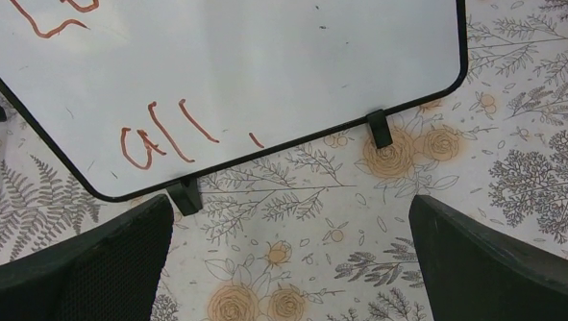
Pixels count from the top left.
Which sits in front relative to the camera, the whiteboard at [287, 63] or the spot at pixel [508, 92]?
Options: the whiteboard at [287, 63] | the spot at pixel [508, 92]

the whiteboard at [287, 63]

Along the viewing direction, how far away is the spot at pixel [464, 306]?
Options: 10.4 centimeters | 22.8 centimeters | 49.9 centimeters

10.4 centimeters

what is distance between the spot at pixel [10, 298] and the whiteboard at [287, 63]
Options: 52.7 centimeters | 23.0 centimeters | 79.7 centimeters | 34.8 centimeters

23.0 centimeters

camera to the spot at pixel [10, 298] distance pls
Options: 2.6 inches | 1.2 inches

2.6 inches

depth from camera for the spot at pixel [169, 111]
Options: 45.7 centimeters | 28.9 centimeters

28.9 centimeters

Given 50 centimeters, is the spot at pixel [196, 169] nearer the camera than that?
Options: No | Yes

Yes

